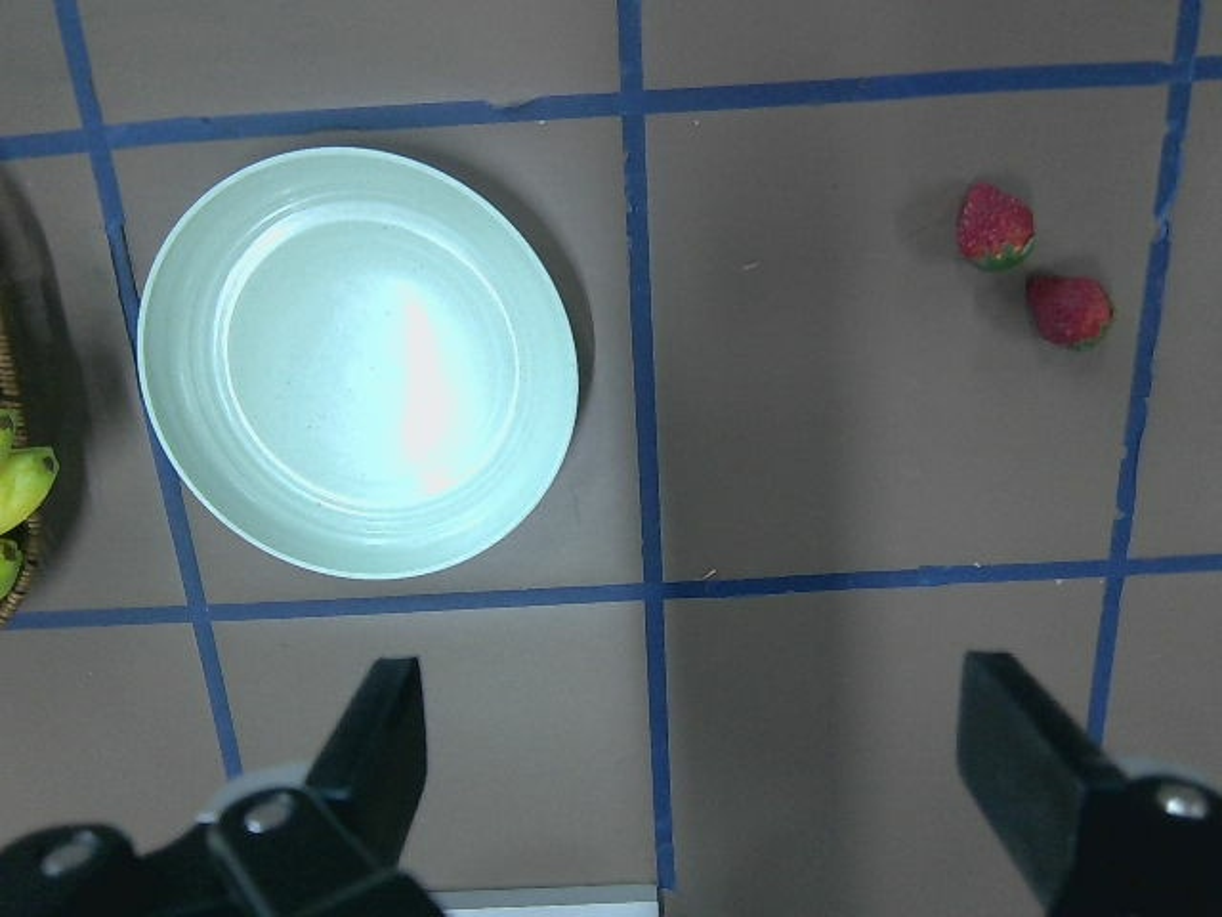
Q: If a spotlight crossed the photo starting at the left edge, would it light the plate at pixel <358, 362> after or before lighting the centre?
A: before
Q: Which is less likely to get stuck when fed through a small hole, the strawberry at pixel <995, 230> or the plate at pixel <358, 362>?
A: the strawberry
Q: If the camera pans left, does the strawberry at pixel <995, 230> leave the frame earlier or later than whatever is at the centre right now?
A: earlier
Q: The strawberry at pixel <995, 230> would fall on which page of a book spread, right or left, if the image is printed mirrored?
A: left
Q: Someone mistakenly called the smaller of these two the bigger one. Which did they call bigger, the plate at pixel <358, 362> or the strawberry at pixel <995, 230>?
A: the strawberry
